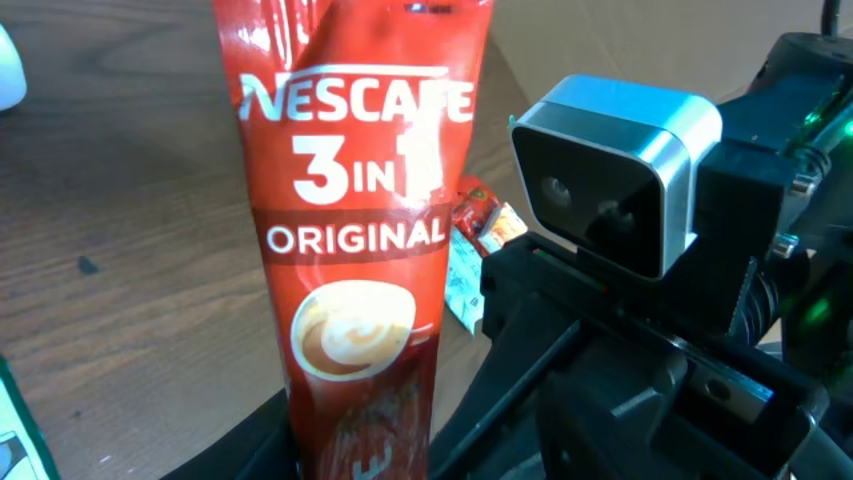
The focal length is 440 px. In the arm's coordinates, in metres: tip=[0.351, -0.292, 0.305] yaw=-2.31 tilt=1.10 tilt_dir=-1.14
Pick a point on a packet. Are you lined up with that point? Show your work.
Packet: at (351, 72)
Going straight down, the gripper lands at: (158, 448)
Offset right in the image ≈ -0.046 m (as if seen from straight overhead; perspective puts the point's pixel right of the landing spot)
Offset up in the image ≈ 0.027 m
Image right, in the arm's axes = (cos(yaw), sin(yaw)) = (cos(-2.31), sin(-2.31)) = (-0.674, -0.739)
Image up, in the arm's axes = (-sin(yaw), cos(yaw)) = (0.739, -0.674)
Move = offset right × image right + offset up × image up = -0.046 × (-0.674, -0.739) + 0.027 × (0.739, -0.674) = (0.051, 0.016) m
New position = tip + move = (0.351, -0.292) + (0.051, 0.016) = (0.402, -0.276) m
Distance to move = √(0.051² + 0.016²) = 0.053 m
Lined up (within 0.02 m)? 0.053 ≥ 0.02, so no
